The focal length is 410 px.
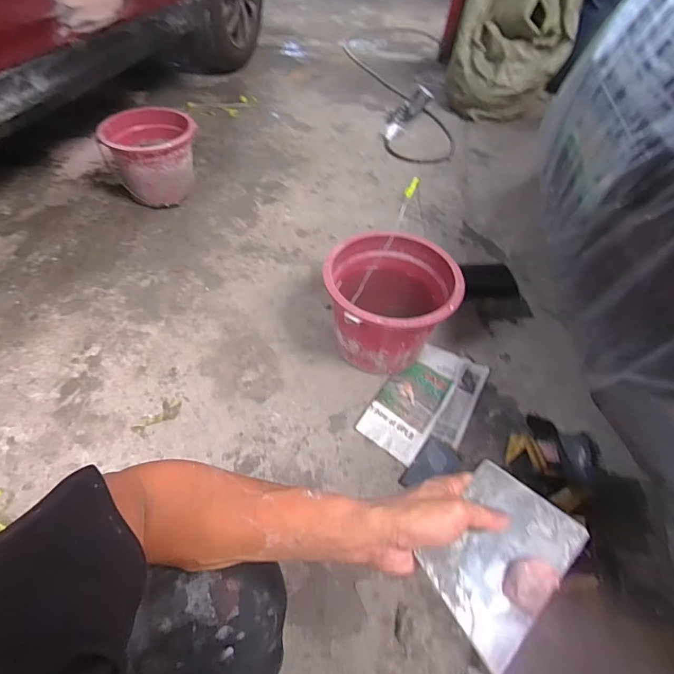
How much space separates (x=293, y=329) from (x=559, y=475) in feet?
1.98

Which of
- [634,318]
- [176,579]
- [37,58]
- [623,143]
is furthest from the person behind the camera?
[37,58]

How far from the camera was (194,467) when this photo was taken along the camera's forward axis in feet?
1.19

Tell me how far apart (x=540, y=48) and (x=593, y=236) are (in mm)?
1391

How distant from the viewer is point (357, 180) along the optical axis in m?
1.42

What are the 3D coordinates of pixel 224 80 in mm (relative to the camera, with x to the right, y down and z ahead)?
(-549, -1255, 1876)

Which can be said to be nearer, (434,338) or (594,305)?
(594,305)

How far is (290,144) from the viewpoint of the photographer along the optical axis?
1.55 meters

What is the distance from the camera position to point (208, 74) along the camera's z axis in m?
1.91

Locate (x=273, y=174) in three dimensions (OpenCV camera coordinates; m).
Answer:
(-0.225, -0.576, 1.402)

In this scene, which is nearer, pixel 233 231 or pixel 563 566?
pixel 563 566

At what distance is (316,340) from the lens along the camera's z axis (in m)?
0.99

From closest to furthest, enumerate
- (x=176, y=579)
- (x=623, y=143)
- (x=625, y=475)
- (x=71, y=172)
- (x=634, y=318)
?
1. (x=176, y=579)
2. (x=634, y=318)
3. (x=623, y=143)
4. (x=625, y=475)
5. (x=71, y=172)

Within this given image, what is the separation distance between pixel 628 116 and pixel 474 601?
74.6 cm

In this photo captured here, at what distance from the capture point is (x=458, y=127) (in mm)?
1693

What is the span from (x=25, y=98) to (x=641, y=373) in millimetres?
1393

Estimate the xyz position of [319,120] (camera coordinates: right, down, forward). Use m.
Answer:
(-0.076, -0.914, 1.668)

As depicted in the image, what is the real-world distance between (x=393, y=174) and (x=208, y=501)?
4.470 feet

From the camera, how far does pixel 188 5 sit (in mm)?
1462

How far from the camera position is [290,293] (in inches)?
42.48

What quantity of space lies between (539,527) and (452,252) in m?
0.96

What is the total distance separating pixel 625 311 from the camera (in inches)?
24.05

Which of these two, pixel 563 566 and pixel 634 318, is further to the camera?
pixel 634 318
